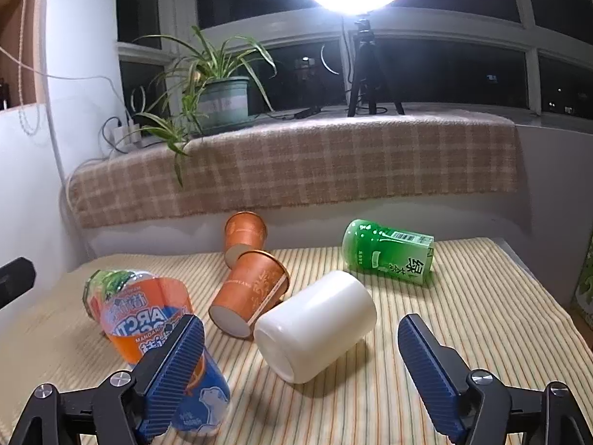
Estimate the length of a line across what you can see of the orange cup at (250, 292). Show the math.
Actual span: about 10.1 cm
Edges: (228, 333), (272, 256)
Apparent span = sqrt((272 - 228)^2 + (333 - 256)^2) = 89 px
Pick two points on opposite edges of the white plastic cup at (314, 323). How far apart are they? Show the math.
Actual span: about 6.7 cm
Edges: (295, 294), (337, 358)
Apparent span = sqrt((337 - 295)^2 + (358 - 294)^2) = 77 px
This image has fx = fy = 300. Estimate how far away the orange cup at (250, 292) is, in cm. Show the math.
Distance from the camera = focal length * actual span / apparent span = 300 * 10.1 / 89 = 34.0 cm
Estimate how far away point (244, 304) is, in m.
0.293
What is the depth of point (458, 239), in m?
0.450
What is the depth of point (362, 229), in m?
0.383
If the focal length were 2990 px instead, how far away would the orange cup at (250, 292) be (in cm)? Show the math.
Distance from the camera = focal length * actual span / apparent span = 2990 * 10.1 / 89 = 339.3 cm
